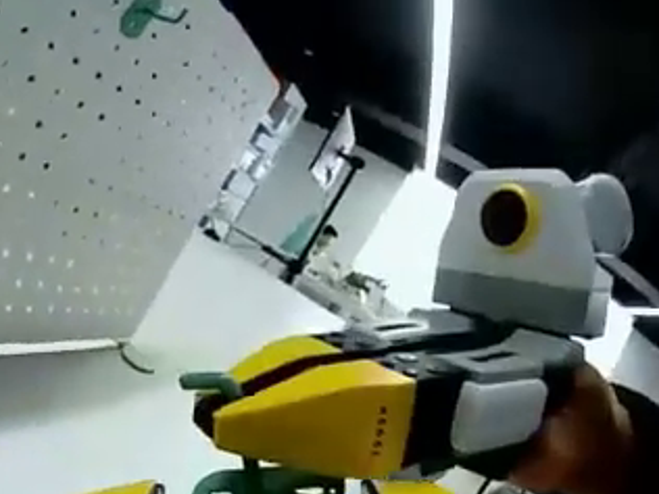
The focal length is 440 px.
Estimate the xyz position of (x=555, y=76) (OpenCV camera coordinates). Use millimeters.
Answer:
(1773, -1307, 2896)

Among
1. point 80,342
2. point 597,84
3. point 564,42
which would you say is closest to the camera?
point 80,342

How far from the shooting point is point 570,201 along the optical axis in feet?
0.509

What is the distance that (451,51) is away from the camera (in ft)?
9.263

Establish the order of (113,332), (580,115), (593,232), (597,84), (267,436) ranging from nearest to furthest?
(267,436) < (593,232) < (113,332) < (597,84) < (580,115)

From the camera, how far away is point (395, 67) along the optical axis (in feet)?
13.591

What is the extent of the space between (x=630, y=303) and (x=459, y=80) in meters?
3.594

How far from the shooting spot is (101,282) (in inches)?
15.80

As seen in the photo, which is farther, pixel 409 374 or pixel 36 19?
pixel 36 19

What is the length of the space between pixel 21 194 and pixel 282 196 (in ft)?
17.477

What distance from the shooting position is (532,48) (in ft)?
9.102

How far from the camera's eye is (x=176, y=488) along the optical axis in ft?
1.016

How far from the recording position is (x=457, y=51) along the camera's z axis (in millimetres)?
3338

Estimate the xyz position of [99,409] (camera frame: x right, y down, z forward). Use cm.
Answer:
(-20.6, 14.8, 34.3)

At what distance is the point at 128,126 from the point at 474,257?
291 millimetres

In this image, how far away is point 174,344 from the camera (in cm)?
59.9

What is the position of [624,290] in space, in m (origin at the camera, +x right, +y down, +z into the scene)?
(3.749, 0.464, 4.637)

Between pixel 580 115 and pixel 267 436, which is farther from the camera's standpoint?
pixel 580 115

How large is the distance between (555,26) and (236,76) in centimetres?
288.7

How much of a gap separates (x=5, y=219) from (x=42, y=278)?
0.080 m

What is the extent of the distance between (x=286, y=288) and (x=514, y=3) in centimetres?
237.5

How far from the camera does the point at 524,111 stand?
361.6 cm
